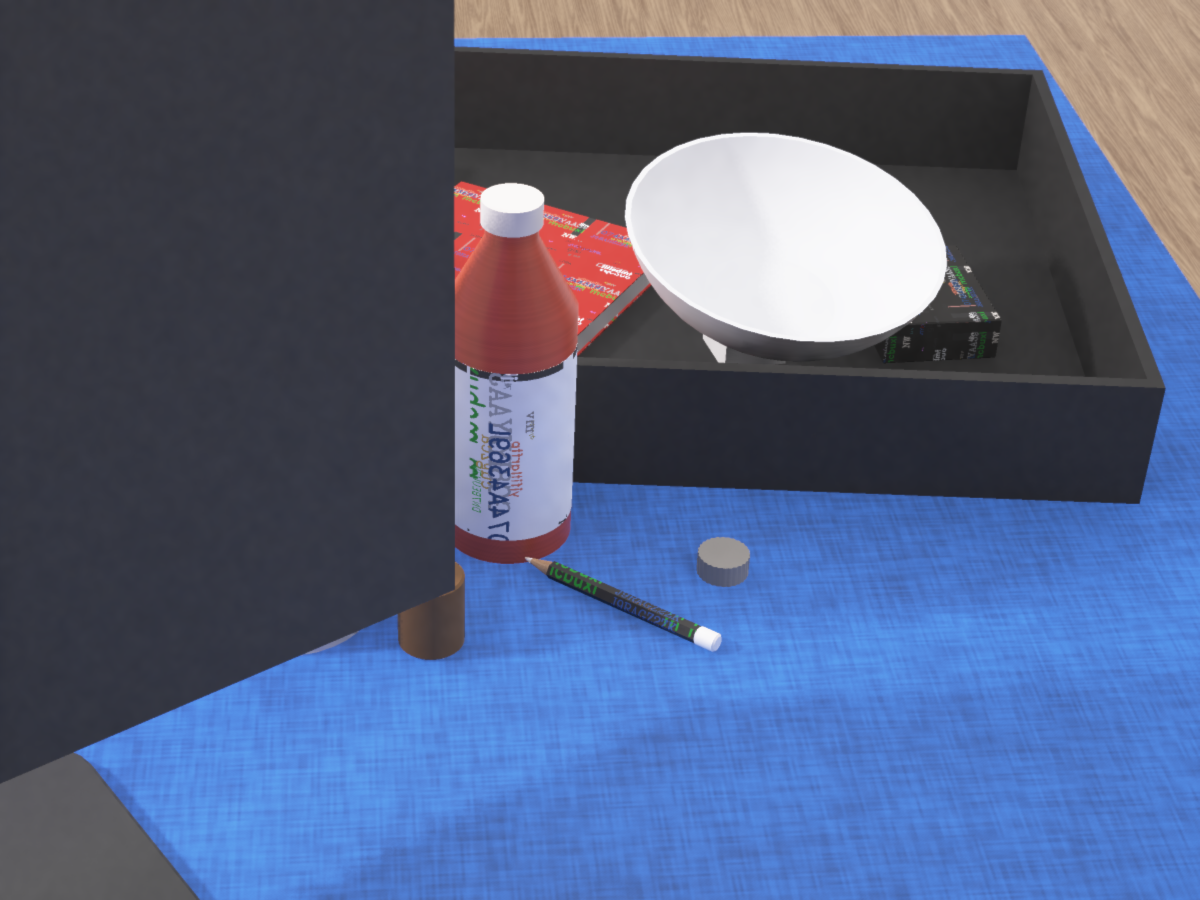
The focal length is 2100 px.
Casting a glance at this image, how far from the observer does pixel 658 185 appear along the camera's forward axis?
1.21 meters

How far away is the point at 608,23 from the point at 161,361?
3.00 meters

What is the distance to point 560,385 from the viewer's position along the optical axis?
102.8 centimetres

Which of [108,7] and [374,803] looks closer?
[108,7]

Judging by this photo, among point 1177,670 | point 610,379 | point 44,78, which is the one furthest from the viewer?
point 610,379

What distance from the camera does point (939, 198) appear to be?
1422 millimetres

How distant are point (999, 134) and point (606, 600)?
0.57 meters

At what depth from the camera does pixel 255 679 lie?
3.261ft

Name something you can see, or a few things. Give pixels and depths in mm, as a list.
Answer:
- cap [723,562]: 1063 mm
- bowl [783,245]: 1249 mm

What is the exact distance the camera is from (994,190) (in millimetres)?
1435

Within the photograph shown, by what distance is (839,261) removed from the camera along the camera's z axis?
48.79 inches

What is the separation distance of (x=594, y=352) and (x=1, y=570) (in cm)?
53.0

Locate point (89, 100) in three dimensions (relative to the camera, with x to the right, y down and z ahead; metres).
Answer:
(-0.170, -0.116, 0.698)

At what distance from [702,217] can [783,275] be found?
5.9 cm

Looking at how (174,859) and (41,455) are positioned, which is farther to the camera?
(174,859)

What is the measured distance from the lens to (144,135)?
718mm

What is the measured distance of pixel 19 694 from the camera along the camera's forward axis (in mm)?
802

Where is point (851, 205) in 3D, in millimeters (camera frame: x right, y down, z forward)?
(149, -145, 1243)
